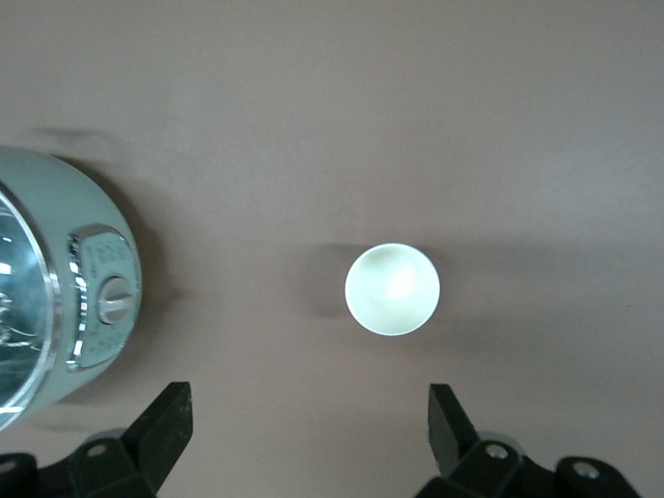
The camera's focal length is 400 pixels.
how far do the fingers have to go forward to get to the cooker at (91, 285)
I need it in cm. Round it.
15cm.
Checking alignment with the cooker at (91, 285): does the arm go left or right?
Left.
